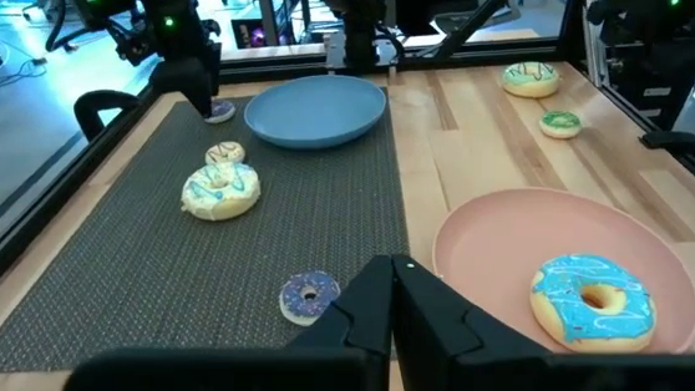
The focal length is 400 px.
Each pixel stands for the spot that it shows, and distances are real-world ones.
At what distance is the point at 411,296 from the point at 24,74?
15.786ft

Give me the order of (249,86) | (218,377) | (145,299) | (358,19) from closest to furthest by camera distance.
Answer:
(218,377)
(145,299)
(358,19)
(249,86)

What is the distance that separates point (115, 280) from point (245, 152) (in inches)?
9.24

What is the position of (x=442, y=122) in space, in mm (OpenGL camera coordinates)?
(136, 104, -576)

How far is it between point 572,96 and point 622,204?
0.881 ft

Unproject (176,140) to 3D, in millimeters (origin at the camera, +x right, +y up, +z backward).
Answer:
(-250, 81, -596)

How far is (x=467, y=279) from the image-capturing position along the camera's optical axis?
33.6cm

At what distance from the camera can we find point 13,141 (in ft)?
8.734

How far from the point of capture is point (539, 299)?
29.1cm

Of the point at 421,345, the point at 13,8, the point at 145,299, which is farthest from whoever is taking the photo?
the point at 13,8

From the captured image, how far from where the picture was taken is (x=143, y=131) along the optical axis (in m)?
0.632

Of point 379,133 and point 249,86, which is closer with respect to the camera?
point 379,133

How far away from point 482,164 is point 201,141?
38.9cm

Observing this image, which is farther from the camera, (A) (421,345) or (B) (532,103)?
(B) (532,103)

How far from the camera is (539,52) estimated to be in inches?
28.60

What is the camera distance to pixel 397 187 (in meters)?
0.461

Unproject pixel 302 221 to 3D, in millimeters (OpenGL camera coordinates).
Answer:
(-47, -27, -426)

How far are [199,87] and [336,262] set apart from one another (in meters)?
0.294

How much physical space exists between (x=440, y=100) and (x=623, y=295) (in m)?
0.423

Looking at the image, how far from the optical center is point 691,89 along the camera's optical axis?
0.744 meters

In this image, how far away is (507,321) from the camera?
30.0cm

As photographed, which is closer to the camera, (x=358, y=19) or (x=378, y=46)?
(x=358, y=19)

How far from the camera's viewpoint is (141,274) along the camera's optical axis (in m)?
0.383
